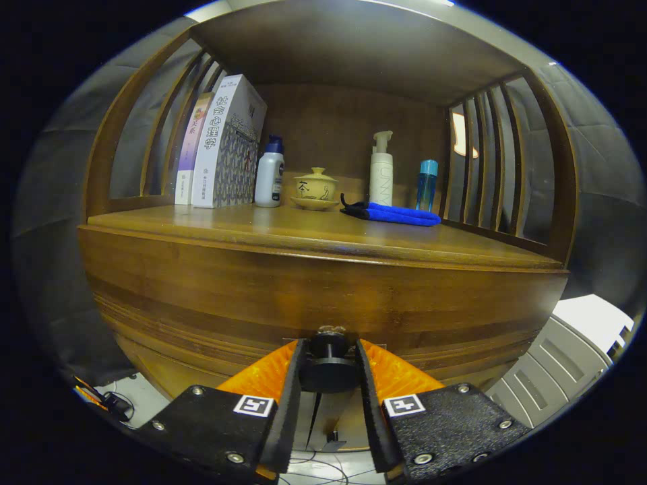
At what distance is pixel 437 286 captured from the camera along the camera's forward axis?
0.437 ft

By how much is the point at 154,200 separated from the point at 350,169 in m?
0.384

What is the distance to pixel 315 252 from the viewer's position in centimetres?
12.9

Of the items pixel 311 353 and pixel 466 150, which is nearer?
pixel 311 353

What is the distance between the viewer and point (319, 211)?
36.0 cm

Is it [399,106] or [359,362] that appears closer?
[359,362]

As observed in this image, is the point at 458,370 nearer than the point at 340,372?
No

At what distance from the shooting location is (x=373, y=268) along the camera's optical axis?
0.427 ft

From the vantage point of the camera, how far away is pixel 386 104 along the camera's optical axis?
41.6 cm

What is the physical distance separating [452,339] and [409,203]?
390 millimetres

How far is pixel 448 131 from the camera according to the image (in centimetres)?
41.0

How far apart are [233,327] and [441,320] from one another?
151mm

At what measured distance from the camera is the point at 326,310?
13.4 centimetres

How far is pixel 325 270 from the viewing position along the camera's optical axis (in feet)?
0.426

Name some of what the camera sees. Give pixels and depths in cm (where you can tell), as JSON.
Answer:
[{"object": "white pump bottle", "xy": [381, 172], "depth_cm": 37.4}, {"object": "blue cap", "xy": [275, 145], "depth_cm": 32.4}, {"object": "wooden countertop", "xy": [269, 229]}, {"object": "grey crate", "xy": [555, 366]}, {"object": "lidded yellow tea bowl", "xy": [315, 188], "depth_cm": 34.4}, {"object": "blue bottle", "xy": [426, 185], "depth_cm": 37.0}]

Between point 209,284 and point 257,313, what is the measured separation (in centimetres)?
3.8

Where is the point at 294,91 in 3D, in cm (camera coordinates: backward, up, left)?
(-40.9, 41.8, 7.2)

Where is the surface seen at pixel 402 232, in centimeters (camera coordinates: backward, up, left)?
(-21.6, 1.3, -8.1)
